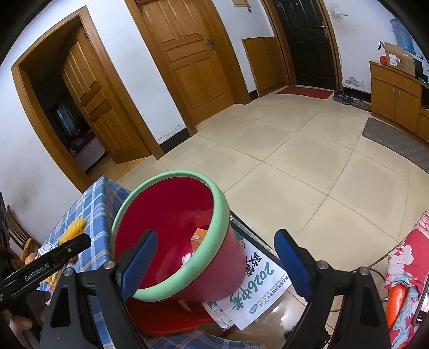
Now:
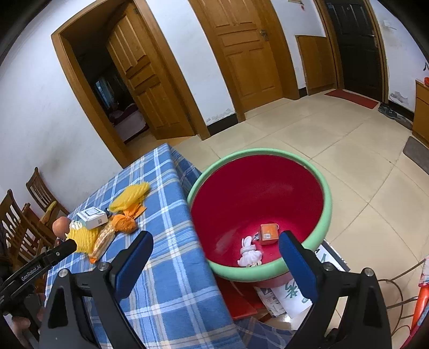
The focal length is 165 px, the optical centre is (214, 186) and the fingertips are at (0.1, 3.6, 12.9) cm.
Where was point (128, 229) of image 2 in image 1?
[71, 259]
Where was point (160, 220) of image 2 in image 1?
[89, 251]
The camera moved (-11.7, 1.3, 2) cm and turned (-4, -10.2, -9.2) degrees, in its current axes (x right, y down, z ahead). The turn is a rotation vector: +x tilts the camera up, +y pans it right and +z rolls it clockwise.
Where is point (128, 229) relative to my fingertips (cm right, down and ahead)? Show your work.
Match in image 1: (71, 259)
Lens distortion: too large to triangulate
Depth by eye ≈ 23.8 cm
Right of the camera ≈ -14.2 cm
Down from the camera ≈ 6.9 cm
From the fingertips = (right, down, depth) − fingertips = (-14.2, 6.9, 23.8) − (0.1, 3.6, 12.9) = (-14.3, 3.3, 10.9) cm
Between the fingers? no
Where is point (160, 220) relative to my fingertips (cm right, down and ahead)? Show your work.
Match in image 1: (89, 251)
Lens distortion: too large to triangulate
Depth by eye ≈ 24.6 cm
Right of the camera ≈ -8.5 cm
Down from the camera ≈ 5.3 cm
From the fingertips = (right, down, depth) − fingertips = (-8.5, 5.3, 24.6) − (0.1, 3.6, 12.9) = (-8.6, 1.7, 11.7) cm
Between the fingers? no
